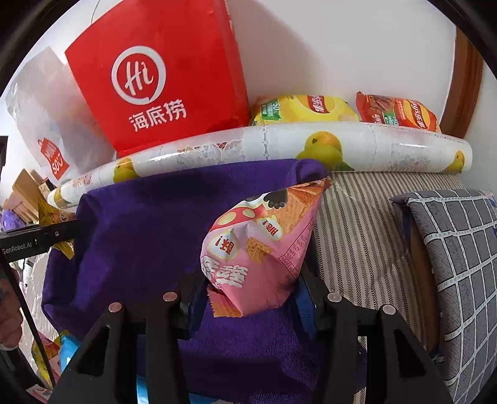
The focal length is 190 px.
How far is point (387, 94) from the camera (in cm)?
24.7
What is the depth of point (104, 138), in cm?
25.1
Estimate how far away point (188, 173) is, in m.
0.207
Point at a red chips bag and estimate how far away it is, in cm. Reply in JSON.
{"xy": [375, 108], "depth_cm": 22.6}
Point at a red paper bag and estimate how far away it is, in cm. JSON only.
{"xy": [157, 72], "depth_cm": 15.8}
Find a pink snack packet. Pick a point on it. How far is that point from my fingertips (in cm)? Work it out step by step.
Where the fingertips would meet: pixel (254, 264), depth ≈ 12.9 cm
Pink snack packet: pixel (254, 249), depth ≈ 8.8 cm
Ahead = object depth - fingertip depth = 8.8 - 12.9 = -4.1 cm
Right of the fingertips ≈ 0.0 cm
Down from the fingertips ≈ -1.9 cm
Total distance = √(ahead² + right² + down²) = √((-4.1)² + 0.0² + (-1.9)²) = 4.5 cm
